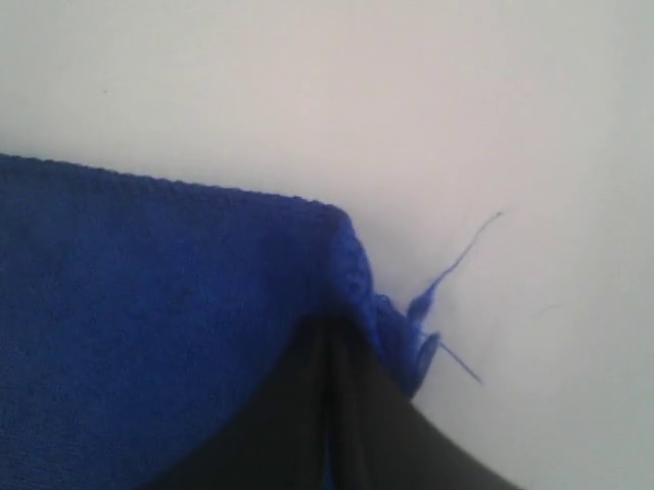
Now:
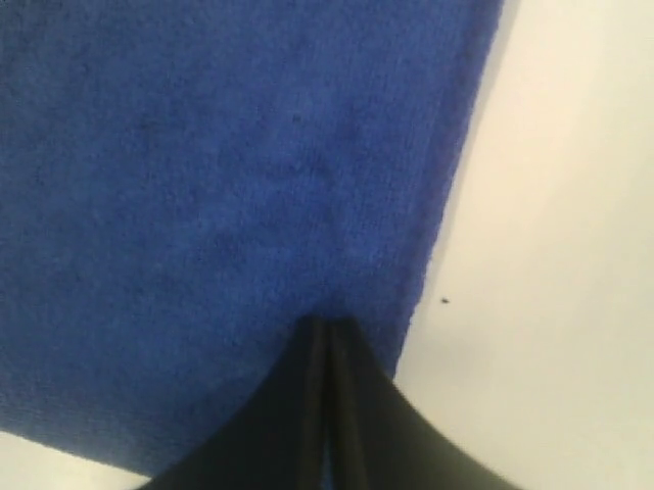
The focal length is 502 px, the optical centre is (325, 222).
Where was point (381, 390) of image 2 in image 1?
on the gripper
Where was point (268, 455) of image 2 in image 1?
on the gripper
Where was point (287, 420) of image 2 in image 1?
on the gripper
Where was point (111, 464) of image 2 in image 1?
out of view
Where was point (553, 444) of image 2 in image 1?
out of view
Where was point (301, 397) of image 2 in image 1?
on the gripper
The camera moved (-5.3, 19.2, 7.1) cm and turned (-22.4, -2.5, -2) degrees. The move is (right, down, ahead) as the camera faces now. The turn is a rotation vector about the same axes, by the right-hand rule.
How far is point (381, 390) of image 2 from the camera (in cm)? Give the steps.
In image 1: it moves with the camera, so can't triangulate
Depth by eye ~ 8.5 cm
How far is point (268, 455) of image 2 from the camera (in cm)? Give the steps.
In image 1: it moves with the camera, so can't triangulate
Depth by eye ~ 6.5 cm
